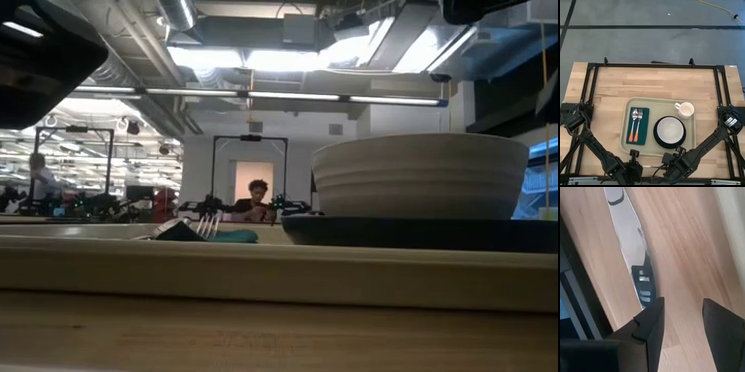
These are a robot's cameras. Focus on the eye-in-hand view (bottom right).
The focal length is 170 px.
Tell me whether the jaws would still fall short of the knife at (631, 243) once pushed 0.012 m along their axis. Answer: yes
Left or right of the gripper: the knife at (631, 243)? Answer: left
